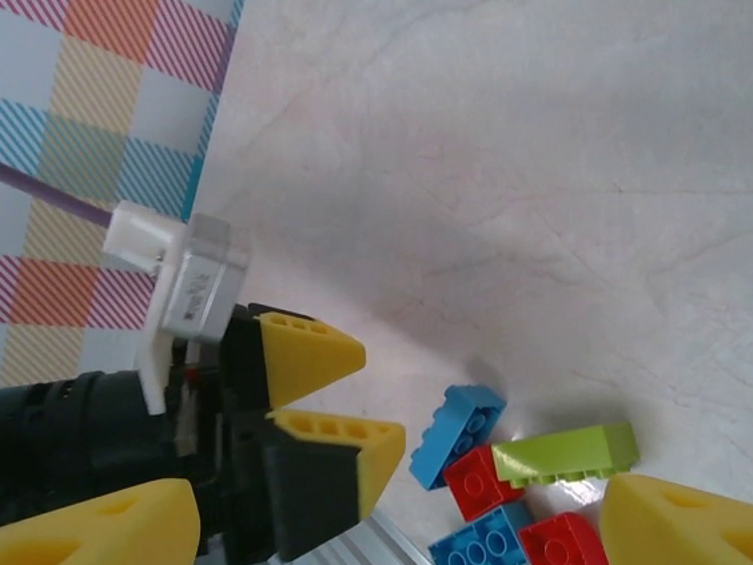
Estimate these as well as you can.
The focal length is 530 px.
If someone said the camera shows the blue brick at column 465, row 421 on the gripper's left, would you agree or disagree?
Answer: disagree
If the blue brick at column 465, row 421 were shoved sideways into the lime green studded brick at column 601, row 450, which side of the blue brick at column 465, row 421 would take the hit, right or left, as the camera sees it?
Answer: right
